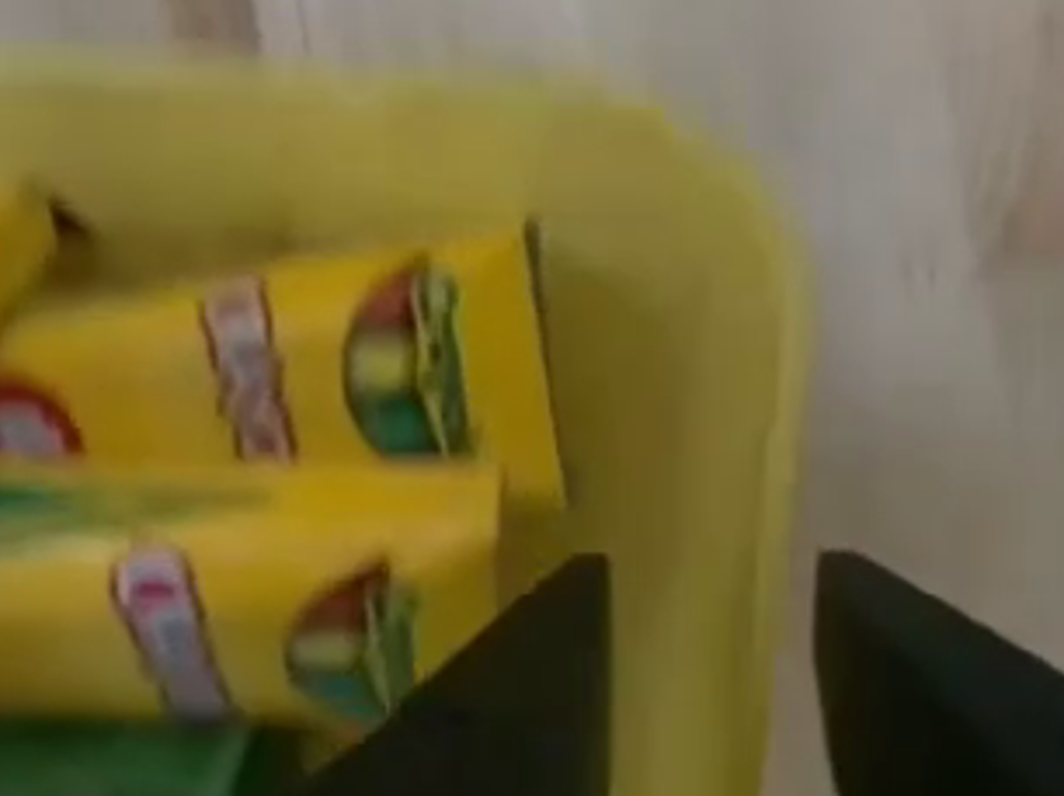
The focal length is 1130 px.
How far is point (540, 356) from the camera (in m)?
0.13
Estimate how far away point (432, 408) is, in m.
0.13
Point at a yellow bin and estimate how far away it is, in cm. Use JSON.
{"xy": [227, 158], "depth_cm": 14.1}
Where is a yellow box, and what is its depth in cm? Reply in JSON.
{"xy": [8, 589], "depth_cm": 11.8}
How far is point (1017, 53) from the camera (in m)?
0.14
